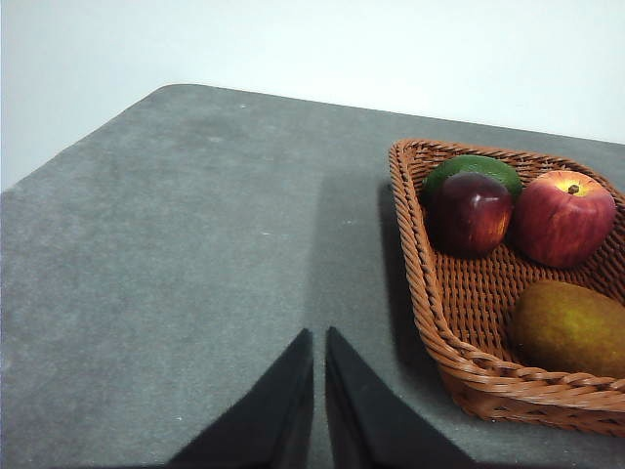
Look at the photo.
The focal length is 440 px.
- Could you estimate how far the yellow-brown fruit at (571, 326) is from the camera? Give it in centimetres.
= 24.6
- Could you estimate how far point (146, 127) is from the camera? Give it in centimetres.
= 53.4
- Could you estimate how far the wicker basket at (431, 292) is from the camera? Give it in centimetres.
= 24.1
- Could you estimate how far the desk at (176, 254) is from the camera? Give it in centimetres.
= 33.1
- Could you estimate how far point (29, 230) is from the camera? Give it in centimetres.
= 33.5
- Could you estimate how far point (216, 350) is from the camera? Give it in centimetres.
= 26.0
